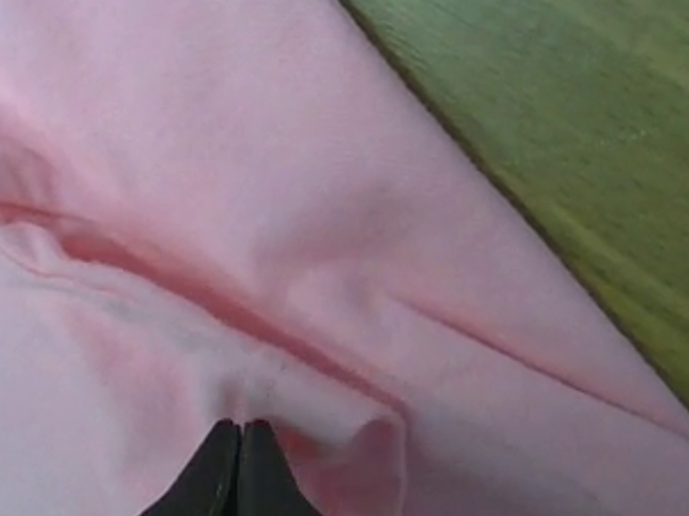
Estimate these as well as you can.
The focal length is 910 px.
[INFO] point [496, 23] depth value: 13.7 cm
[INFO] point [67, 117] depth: 15.9 cm
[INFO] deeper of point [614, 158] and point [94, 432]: point [94, 432]
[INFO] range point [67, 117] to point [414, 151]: 6.3 cm
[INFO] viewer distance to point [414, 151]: 14.0 cm
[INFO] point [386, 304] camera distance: 14.6 cm
